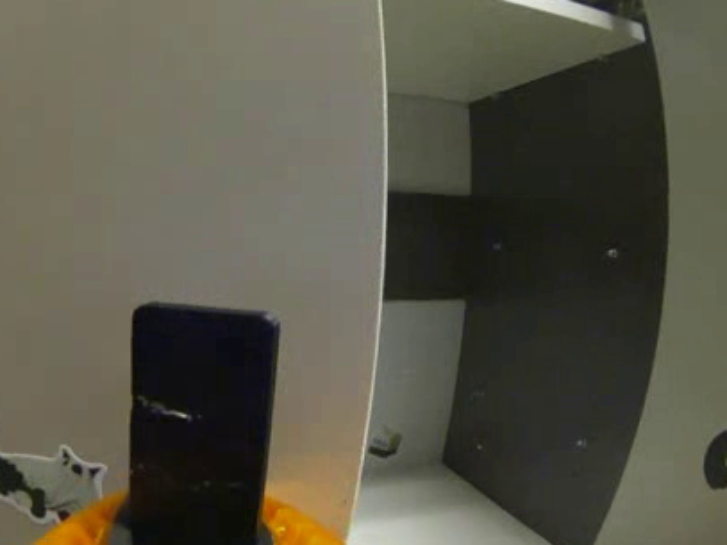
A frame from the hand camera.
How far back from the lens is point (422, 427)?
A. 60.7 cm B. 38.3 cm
A
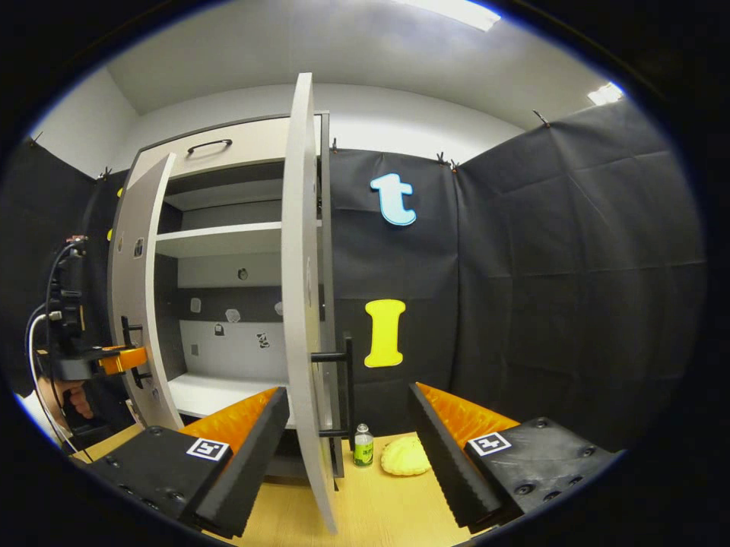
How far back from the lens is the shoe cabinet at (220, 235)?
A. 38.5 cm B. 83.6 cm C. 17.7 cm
A
